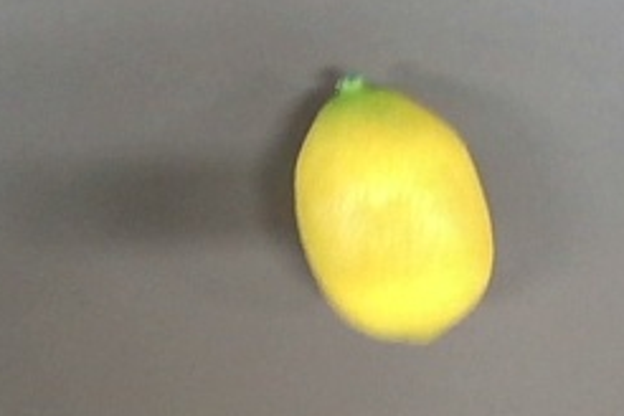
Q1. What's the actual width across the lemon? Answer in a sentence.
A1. The physical width of the lemon comes out to 0.068 metres.

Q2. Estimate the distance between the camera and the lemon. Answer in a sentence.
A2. From where the picture was taken, the lemon is about 0.294 metres away.

